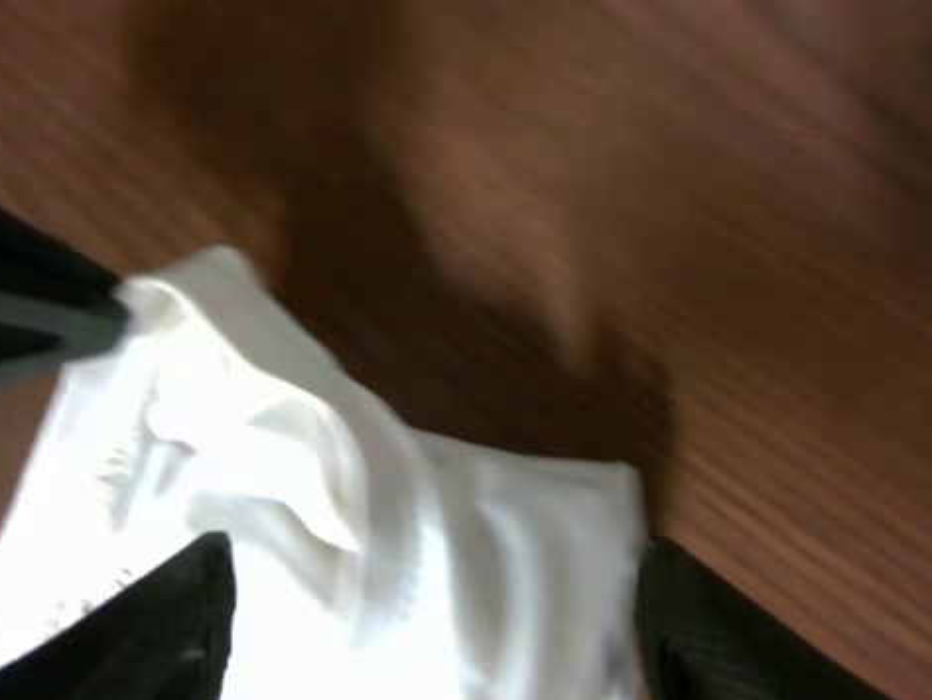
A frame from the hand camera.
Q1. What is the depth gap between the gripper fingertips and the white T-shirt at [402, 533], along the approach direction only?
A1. 4.0 cm

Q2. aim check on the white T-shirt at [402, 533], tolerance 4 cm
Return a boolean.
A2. true

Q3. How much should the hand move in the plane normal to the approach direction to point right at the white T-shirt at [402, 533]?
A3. left by 0.8 cm, down by 2.4 cm

